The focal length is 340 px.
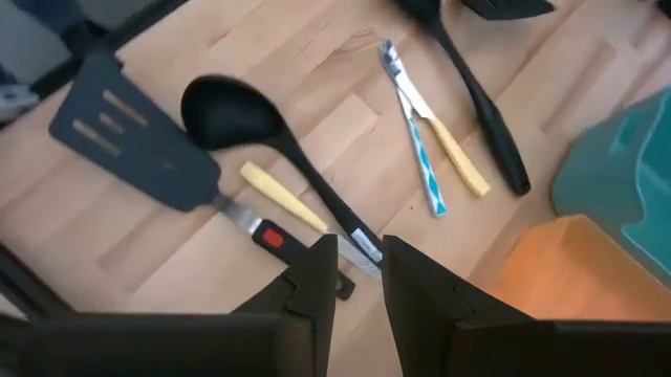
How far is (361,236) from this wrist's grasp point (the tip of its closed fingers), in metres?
0.243

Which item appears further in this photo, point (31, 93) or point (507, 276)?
point (507, 276)

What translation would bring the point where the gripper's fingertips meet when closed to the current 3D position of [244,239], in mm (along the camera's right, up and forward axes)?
(-100, -31, 240)

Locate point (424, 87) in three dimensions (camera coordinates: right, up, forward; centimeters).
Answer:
(11.4, 13.0, 42.3)

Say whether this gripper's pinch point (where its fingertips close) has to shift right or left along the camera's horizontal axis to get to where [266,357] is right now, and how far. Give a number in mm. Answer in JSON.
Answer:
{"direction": "left", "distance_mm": 17}

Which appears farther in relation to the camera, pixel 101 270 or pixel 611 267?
pixel 611 267

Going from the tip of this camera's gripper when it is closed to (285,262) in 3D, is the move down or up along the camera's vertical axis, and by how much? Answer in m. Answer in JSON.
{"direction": "down", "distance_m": 0.052}

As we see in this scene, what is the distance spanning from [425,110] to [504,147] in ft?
0.346

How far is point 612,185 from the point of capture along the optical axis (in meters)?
0.345

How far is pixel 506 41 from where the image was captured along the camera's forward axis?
18.23 inches

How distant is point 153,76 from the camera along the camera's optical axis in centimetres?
35.5

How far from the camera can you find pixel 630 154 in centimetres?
32.9

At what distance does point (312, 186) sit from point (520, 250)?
0.265m

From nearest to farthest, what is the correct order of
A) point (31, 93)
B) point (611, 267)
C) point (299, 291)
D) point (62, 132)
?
1. point (299, 291)
2. point (62, 132)
3. point (31, 93)
4. point (611, 267)

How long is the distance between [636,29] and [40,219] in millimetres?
816

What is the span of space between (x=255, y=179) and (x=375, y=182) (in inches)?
5.28

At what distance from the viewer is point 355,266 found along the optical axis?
14.52 inches

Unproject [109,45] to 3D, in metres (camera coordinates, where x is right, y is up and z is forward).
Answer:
(-0.230, 0.151, 0.348)

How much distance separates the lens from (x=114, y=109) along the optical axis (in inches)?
12.21

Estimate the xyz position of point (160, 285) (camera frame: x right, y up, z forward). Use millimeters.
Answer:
(-165, -90, 325)

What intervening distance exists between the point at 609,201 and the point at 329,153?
29.8 centimetres

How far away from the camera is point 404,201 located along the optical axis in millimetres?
392

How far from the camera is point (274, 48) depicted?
1.275ft

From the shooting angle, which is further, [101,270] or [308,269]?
[101,270]

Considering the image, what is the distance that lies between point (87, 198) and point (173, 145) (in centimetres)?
9.5

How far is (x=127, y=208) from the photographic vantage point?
32.9 centimetres

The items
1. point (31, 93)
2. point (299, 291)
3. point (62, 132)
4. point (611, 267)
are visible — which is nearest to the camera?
point (299, 291)
